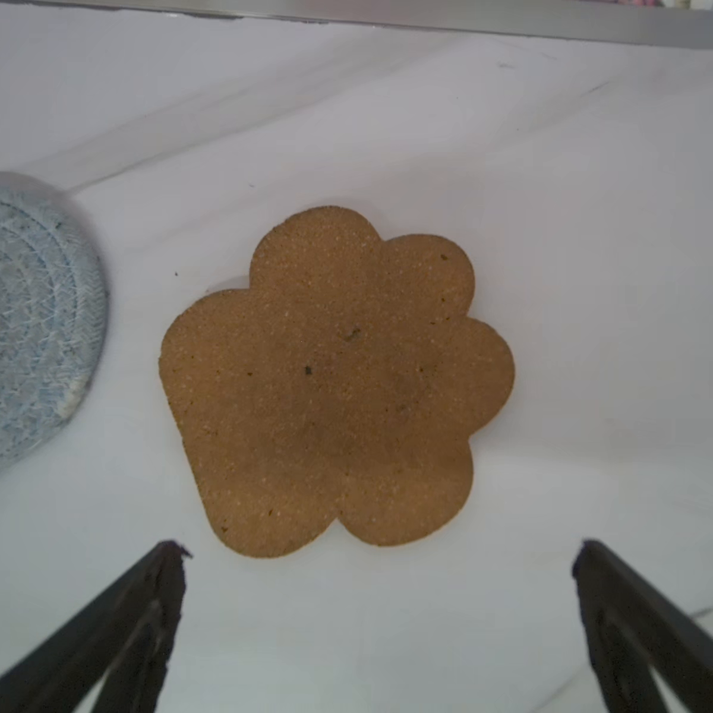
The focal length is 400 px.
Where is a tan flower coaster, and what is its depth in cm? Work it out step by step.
Pixel: (333, 375)
Edge pixels: (286, 220), (396, 543)
Apparent size = √((396 − 286)² + (543 − 220)²) = 341 px
Real size ≈ 11.4 cm
Distance from the camera = focal length × real size / apparent size = 400 × 11.4 / 341 = 13.4 cm
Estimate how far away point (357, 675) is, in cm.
13.4
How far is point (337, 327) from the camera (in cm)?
14.5
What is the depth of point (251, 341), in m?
0.143
